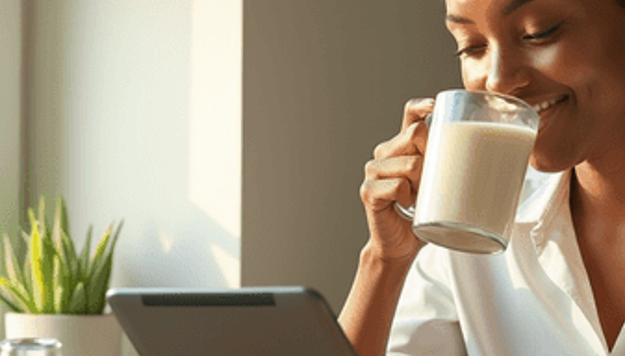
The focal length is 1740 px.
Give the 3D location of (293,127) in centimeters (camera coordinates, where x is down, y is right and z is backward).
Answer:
(-8, -3, -261)

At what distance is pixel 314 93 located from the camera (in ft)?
8.71

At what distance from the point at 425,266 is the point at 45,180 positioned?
0.86m

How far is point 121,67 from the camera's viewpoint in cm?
260

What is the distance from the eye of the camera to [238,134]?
8.16 feet

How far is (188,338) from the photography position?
1345 millimetres

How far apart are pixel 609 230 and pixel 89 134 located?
3.11 ft

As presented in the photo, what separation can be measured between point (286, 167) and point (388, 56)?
1.18ft

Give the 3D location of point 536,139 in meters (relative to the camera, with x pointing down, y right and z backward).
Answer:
(-0.04, 0.23, -1.76)

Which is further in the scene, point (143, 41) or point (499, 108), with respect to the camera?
point (143, 41)

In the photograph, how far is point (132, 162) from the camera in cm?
259

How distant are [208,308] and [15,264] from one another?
127 cm

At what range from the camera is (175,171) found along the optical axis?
2.55 meters

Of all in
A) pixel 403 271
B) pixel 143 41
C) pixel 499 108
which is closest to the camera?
pixel 499 108

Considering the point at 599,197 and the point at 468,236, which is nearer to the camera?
the point at 468,236

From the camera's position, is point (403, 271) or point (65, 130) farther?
point (65, 130)

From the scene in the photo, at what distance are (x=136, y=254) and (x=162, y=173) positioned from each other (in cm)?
13

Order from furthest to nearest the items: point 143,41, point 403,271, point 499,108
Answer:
1. point 143,41
2. point 403,271
3. point 499,108

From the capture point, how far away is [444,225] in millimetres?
1626

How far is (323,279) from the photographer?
106 inches

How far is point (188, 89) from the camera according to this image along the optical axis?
8.32ft

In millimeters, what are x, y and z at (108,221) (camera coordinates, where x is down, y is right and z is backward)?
(65, -302, -2609)

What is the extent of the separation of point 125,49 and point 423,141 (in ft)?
2.92
